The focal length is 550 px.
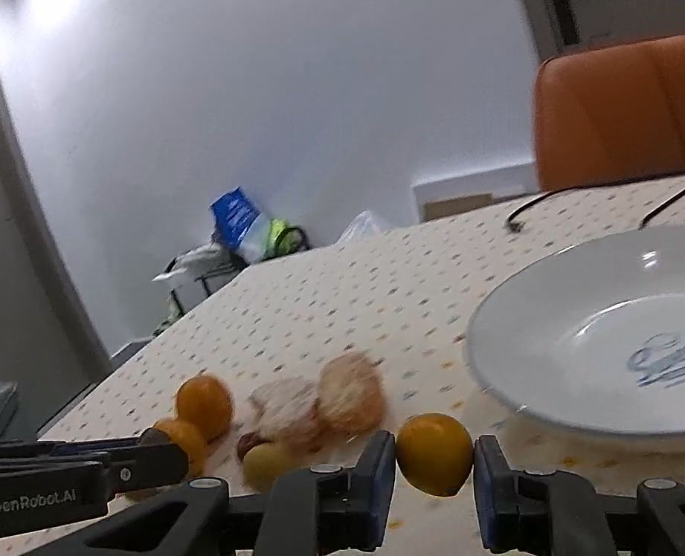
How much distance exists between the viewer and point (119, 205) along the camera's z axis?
2.587m

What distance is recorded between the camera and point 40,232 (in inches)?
100.97

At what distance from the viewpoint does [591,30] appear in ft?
4.856

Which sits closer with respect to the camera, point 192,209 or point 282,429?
point 282,429

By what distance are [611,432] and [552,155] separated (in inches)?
20.62

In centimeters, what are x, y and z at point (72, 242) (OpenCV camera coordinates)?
(-146.7, -20.5, 275.2)

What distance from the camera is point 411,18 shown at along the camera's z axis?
5.609ft

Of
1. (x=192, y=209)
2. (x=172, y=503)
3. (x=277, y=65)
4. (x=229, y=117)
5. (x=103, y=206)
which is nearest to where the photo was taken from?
(x=172, y=503)

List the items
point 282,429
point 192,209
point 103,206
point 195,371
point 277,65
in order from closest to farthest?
point 282,429, point 195,371, point 277,65, point 192,209, point 103,206

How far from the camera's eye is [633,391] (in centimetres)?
24.0

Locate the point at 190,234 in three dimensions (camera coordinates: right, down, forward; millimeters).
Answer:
(-696, -200, 2461)

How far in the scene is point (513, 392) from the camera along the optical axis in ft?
0.815

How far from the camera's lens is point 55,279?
2645 millimetres

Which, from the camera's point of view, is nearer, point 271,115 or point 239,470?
point 239,470

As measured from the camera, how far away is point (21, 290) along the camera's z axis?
257.3 centimetres

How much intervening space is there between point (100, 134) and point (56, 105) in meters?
0.382

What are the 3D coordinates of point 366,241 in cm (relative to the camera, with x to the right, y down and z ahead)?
(2.8, -4.5, 67.6)

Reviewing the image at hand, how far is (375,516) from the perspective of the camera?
3.75 inches

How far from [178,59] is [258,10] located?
43.4cm

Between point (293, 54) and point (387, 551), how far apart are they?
1.968m

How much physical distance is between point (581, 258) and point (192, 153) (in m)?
2.177

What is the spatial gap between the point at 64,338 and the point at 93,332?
7.57 inches

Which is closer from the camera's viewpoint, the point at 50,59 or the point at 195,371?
the point at 195,371
